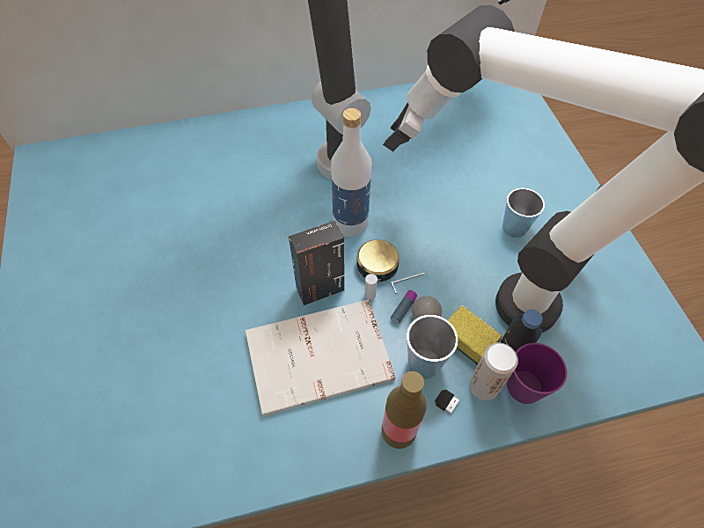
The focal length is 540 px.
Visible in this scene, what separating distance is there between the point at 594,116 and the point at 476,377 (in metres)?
2.049

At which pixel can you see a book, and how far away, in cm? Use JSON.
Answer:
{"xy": [318, 357], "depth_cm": 97.7}

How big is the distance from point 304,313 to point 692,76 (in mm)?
716

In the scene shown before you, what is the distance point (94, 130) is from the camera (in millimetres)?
1297

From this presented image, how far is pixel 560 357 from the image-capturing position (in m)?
0.900

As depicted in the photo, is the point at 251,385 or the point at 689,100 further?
the point at 251,385

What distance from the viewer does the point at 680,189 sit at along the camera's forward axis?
644 millimetres

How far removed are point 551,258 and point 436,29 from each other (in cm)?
72.8

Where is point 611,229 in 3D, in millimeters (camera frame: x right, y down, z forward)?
(358, -48, 746)

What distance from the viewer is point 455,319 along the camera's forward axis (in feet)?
3.262

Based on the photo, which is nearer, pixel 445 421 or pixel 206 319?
pixel 445 421

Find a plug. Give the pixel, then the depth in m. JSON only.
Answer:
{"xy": [446, 400], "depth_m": 0.941}

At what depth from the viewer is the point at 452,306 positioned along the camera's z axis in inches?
41.46

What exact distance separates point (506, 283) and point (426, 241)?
191mm

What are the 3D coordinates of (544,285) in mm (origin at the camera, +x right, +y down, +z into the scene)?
(319, 36, 895)

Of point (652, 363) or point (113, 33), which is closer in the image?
point (652, 363)

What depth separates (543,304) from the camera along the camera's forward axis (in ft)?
3.203

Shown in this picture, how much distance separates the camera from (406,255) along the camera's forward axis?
111.8 centimetres

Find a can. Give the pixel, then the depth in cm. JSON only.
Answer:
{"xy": [493, 371], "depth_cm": 84.6}

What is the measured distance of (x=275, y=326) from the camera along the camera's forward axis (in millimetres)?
1011

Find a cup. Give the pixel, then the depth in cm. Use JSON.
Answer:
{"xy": [536, 373], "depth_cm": 96.6}
